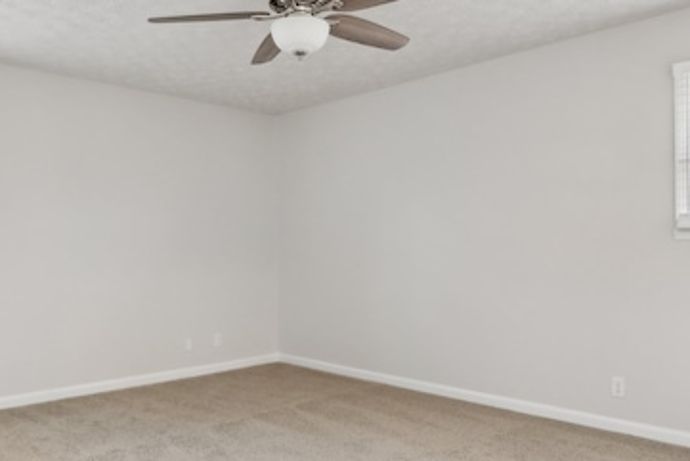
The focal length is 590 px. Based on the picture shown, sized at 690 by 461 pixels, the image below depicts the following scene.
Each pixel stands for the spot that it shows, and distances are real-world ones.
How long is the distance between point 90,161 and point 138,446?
2.46 meters

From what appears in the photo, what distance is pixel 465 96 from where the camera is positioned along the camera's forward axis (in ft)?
15.8

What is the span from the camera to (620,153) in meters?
4.06

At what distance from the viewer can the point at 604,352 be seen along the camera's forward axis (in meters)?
4.10

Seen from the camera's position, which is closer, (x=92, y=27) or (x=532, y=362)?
(x=92, y=27)

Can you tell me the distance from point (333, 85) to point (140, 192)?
6.34ft

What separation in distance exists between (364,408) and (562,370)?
1425 mm

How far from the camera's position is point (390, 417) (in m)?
4.25

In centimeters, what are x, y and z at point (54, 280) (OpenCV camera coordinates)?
(-234, 40, 454)

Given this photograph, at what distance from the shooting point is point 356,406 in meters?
4.54

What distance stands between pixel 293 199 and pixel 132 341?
2151 mm

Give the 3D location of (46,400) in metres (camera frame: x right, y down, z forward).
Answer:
(-2.34, 1.34, 4.40)

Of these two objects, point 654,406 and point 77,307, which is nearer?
point 654,406

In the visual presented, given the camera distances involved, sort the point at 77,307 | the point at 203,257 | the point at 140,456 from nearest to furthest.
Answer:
the point at 140,456
the point at 77,307
the point at 203,257

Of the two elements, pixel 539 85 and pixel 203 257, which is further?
pixel 203 257

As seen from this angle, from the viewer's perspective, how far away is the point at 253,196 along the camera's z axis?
6070 millimetres

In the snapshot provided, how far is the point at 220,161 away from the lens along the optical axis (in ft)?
19.0

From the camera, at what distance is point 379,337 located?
537 centimetres

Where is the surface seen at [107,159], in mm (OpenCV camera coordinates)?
(-2027, -599, 4897)

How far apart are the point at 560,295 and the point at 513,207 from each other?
2.36 ft

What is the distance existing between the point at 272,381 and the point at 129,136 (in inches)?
99.1

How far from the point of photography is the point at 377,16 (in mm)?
3655

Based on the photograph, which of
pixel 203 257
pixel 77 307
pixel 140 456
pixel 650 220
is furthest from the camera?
pixel 203 257
